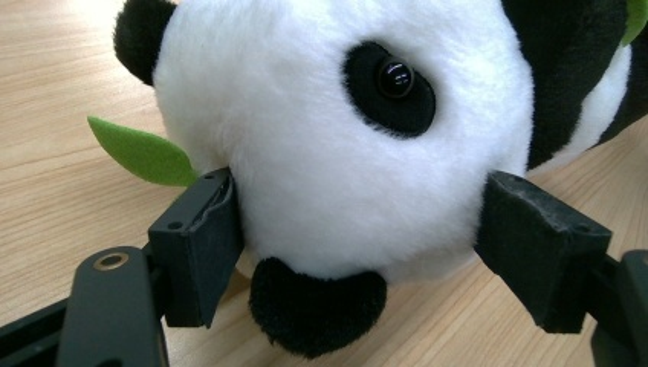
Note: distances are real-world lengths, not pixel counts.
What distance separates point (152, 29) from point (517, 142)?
10.6 centimetres

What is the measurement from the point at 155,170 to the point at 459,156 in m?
0.094

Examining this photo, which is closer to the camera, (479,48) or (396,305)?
(479,48)

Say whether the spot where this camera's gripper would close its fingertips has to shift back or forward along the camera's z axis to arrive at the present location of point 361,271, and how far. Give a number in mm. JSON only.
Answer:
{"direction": "back", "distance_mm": 30}

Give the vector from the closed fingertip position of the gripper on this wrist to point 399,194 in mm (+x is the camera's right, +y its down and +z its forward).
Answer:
(8, 1, -31)

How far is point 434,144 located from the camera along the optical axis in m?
0.078

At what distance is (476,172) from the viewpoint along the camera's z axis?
0.260ft

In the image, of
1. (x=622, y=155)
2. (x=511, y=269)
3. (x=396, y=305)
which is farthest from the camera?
(x=622, y=155)

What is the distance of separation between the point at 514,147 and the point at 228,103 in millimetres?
74

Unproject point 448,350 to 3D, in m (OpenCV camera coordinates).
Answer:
(0.052, 0.071, 0.139)

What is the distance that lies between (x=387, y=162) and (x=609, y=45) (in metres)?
0.073

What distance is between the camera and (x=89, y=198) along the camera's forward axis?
0.139m

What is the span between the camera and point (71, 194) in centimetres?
13.8

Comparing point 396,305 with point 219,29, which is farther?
point 396,305

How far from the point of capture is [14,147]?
144mm

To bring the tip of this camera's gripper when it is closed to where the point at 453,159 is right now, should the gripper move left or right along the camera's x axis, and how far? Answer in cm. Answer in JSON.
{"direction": "right", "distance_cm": 2.0}

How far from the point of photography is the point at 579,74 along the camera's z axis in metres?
0.093

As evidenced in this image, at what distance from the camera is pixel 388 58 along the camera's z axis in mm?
81

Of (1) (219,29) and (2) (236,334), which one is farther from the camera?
(2) (236,334)

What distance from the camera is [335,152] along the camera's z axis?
7.9 centimetres

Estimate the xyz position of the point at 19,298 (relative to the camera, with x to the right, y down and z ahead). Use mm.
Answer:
(-105, 40, 114)

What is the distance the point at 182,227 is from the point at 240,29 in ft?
0.172

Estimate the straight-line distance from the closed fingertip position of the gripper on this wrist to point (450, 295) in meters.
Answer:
0.082

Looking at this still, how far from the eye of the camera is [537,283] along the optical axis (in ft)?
0.216

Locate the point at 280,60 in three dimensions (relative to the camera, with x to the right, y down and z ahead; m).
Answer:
(-0.010, -0.029, 0.079)

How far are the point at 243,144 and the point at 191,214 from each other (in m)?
0.022

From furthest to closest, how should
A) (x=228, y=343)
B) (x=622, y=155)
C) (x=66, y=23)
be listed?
1. (x=622, y=155)
2. (x=66, y=23)
3. (x=228, y=343)
